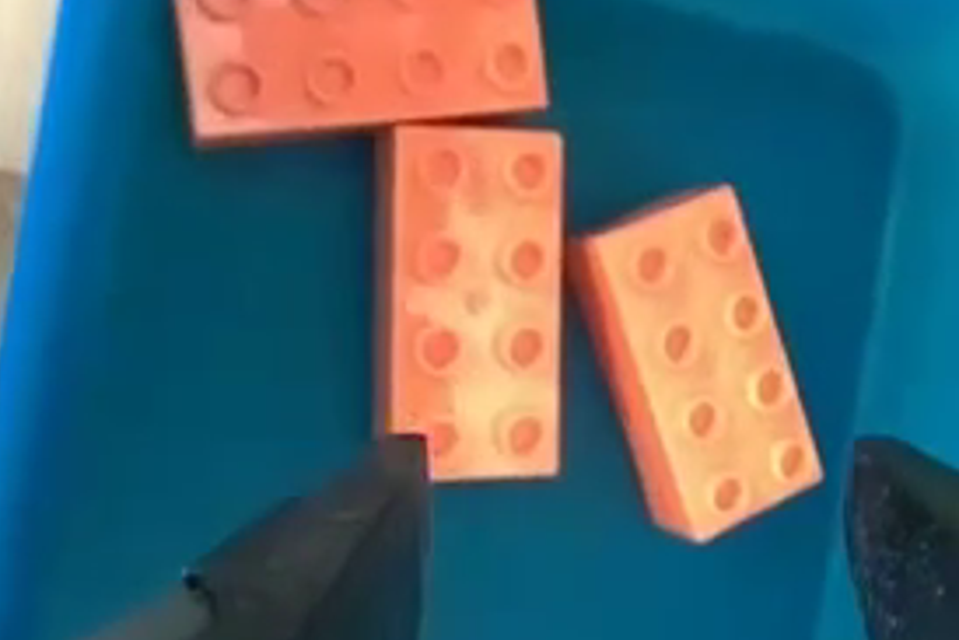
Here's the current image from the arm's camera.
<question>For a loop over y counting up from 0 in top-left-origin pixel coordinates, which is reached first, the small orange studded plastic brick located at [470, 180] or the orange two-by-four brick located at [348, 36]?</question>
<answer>the orange two-by-four brick</answer>
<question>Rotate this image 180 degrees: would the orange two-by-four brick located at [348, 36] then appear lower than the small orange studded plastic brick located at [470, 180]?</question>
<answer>yes</answer>
